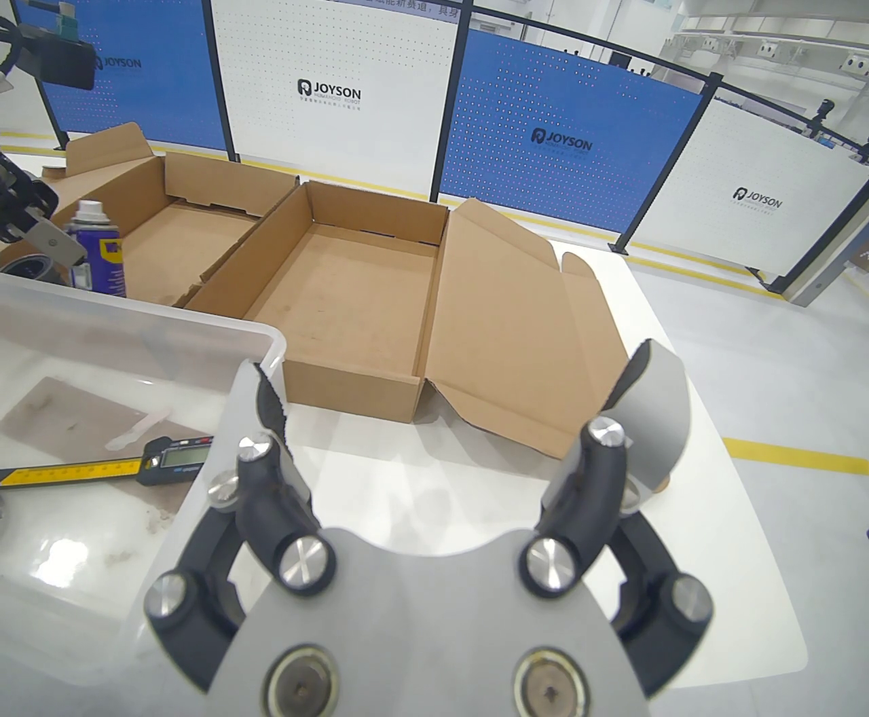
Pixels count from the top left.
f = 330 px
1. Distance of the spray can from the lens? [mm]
261
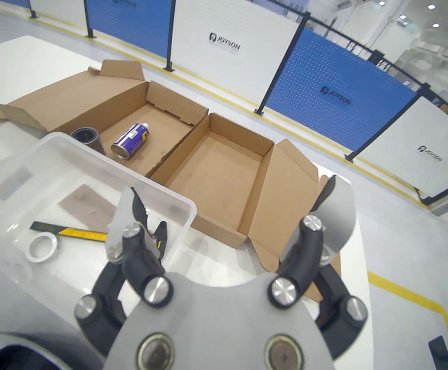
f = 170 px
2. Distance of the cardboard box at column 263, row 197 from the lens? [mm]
367
